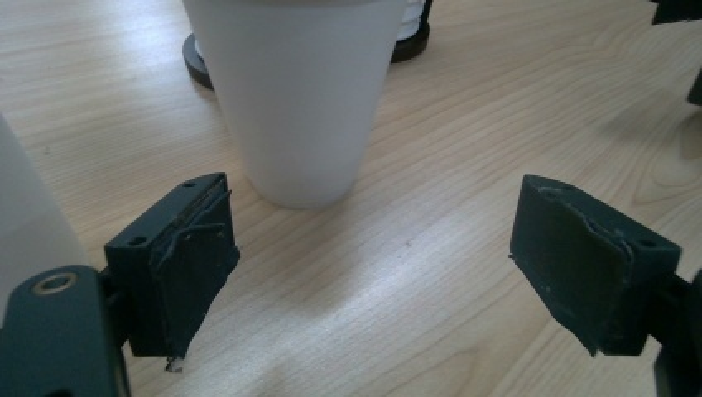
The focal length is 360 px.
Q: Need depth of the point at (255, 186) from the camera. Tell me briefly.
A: 0.183 m from the camera.
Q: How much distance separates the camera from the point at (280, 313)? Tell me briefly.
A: 0.148 m from the camera.
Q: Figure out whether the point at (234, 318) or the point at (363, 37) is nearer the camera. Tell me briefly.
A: Looks like the point at (363, 37).
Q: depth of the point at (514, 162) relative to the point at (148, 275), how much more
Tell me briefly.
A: Close to 0.155 m.
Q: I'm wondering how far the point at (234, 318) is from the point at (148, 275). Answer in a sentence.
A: That's roughly 0.086 m.
